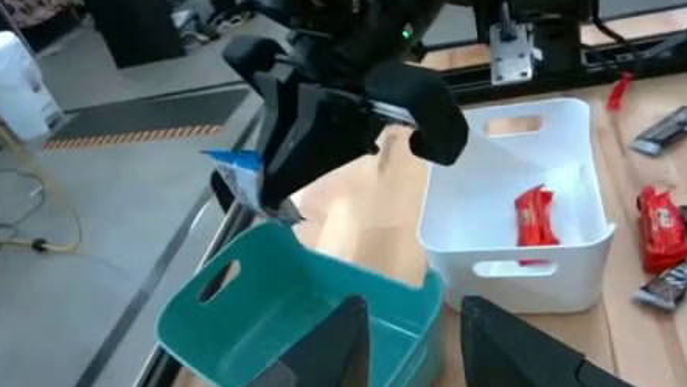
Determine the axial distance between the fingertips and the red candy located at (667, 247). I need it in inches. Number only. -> 10.3
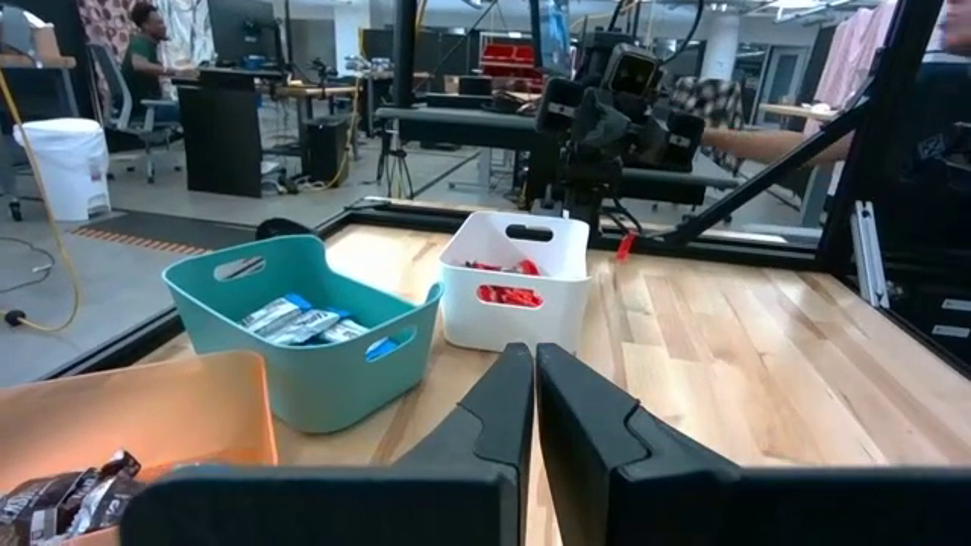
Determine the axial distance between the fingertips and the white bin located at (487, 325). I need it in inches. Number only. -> 11.8
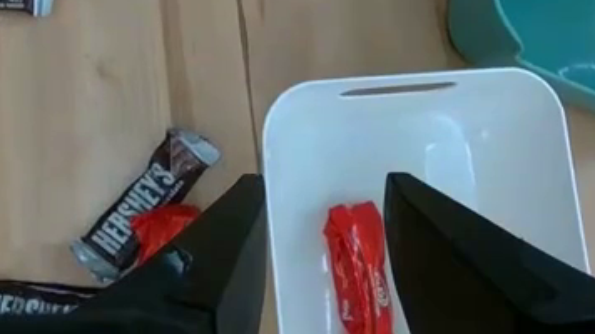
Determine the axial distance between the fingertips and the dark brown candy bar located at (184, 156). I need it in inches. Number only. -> 6.5
